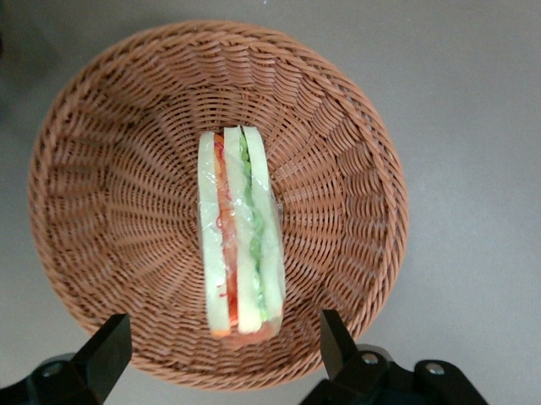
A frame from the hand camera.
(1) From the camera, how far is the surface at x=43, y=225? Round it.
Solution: About 0.26 meters.
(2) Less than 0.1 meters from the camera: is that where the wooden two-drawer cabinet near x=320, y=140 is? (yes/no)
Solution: Wooden two-drawer cabinet not visible.
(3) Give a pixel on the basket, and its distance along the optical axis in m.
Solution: x=101, y=169, 0.29 meters
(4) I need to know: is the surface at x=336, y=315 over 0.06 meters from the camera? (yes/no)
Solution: Yes.
